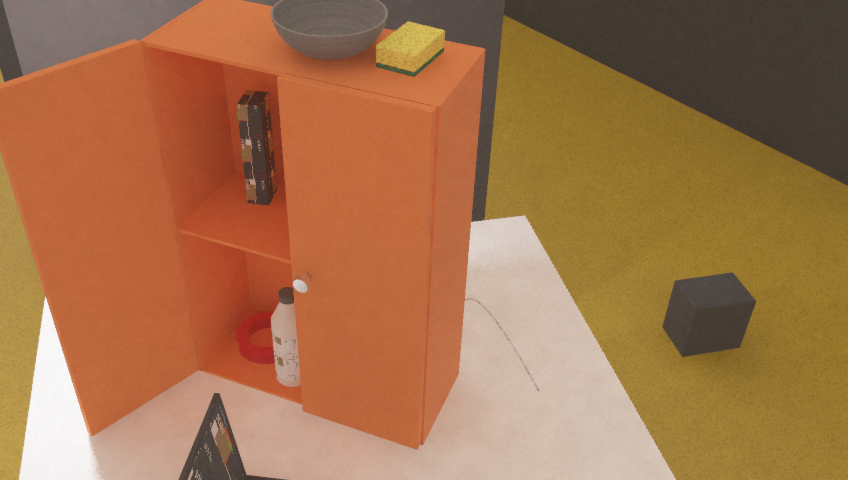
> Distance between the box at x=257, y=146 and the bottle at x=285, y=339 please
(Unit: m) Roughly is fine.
0.3 metres.
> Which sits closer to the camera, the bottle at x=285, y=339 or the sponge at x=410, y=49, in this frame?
The sponge.
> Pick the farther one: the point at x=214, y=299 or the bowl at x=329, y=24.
The point at x=214, y=299.
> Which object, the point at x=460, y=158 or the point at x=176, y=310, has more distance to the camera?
The point at x=176, y=310.
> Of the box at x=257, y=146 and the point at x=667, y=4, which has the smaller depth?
The box at x=257, y=146.
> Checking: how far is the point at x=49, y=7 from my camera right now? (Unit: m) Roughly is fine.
1.7 metres.
